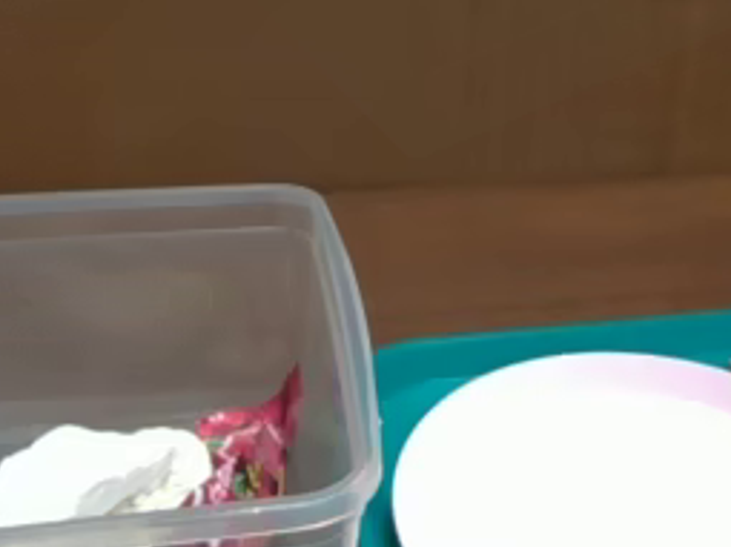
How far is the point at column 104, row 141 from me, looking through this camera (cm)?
Approximately 59.9 centimeters.

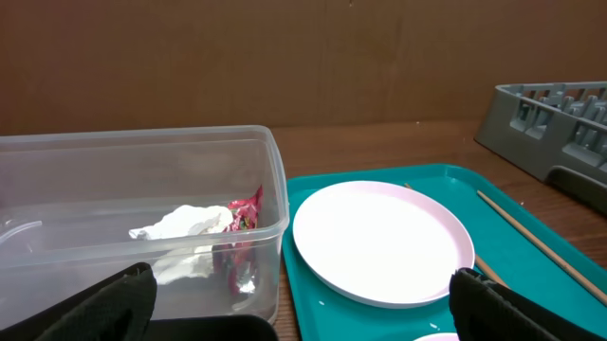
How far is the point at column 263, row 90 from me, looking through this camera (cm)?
Approximately 58.2 centimeters.

